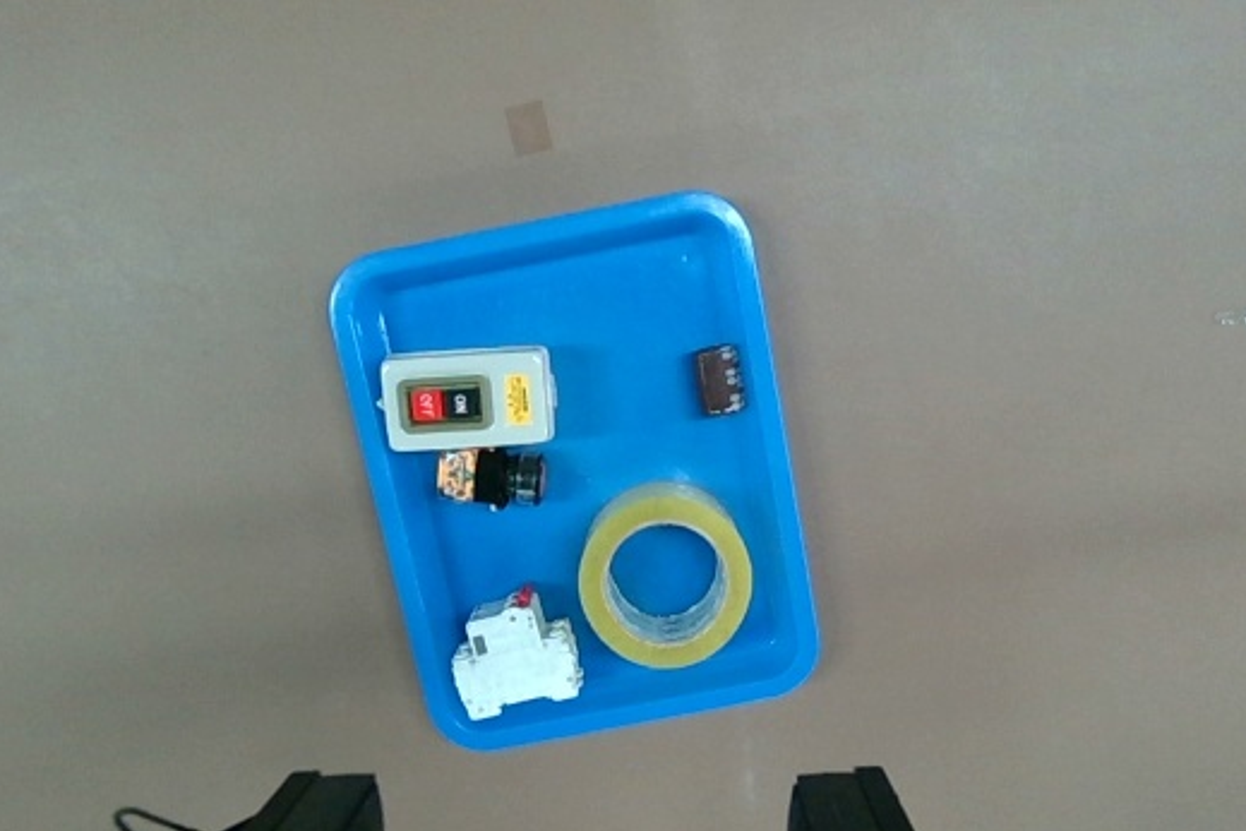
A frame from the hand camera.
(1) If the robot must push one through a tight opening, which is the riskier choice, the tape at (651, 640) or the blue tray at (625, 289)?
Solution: the blue tray
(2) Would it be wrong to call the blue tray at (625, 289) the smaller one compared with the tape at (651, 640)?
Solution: yes
